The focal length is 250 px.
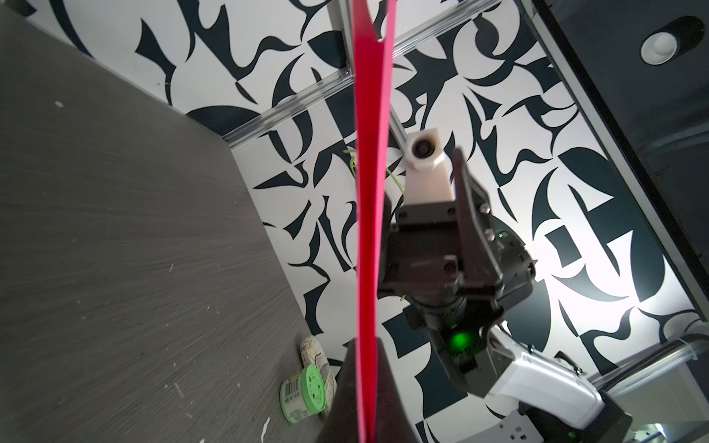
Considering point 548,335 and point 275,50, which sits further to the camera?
point 548,335

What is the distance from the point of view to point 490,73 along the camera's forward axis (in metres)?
0.739

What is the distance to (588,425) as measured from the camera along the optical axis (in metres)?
0.314

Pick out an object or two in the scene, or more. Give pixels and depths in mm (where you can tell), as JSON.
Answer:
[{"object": "paper", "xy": [370, 192]}, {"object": "green-lidded tub", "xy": [303, 391], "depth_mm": 414}]

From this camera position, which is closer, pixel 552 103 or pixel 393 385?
pixel 393 385

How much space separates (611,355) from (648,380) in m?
0.092

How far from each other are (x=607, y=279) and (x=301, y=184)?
2.914 ft

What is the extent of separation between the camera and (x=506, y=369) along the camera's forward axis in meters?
0.264

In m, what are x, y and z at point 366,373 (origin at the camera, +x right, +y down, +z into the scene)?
(0.002, 0.045, 0.074)

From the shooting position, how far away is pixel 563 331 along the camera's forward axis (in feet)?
2.165

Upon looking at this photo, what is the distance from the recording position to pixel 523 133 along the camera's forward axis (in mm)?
716

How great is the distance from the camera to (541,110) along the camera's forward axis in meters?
0.720

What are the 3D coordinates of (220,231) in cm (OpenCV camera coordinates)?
(-27.5, 3.3, 48.7)

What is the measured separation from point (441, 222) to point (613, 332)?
81.4 centimetres

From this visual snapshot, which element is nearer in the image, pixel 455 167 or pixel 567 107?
pixel 455 167

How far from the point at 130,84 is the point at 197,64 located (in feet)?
0.414

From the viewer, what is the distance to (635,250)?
66.9 cm

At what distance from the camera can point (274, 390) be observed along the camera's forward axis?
417 millimetres
